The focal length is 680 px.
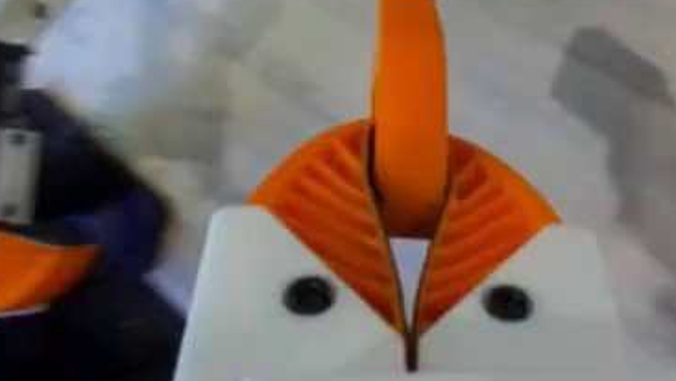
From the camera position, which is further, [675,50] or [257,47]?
[257,47]

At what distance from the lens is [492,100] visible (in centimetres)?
37.5

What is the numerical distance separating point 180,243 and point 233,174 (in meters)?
0.080

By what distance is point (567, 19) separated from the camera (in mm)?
346

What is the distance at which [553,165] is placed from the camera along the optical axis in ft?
1.174

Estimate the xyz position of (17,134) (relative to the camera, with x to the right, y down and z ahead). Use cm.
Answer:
(-17.6, -3.2, 39.0)

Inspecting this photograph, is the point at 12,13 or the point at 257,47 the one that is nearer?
the point at 12,13

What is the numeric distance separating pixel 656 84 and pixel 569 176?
65mm

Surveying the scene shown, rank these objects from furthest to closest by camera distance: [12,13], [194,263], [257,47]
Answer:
[194,263]
[257,47]
[12,13]

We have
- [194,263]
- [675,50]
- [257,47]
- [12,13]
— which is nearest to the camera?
[675,50]

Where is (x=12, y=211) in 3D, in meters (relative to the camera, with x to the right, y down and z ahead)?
(-0.177, 0.011, 0.389)

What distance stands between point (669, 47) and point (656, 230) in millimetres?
92

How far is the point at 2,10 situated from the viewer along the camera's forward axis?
1.209 feet

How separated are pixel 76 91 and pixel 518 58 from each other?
402 millimetres

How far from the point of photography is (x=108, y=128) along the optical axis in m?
0.580

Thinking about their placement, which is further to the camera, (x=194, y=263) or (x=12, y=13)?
(x=194, y=263)

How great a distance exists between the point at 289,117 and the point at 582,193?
20.4 centimetres

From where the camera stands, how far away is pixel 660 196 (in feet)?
1.072

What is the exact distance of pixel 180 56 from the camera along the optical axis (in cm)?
52.0

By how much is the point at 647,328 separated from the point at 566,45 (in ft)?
0.496

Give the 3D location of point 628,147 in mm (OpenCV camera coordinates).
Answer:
(148, -22, 334)

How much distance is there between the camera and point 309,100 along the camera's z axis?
45.1cm

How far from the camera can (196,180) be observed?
0.522m
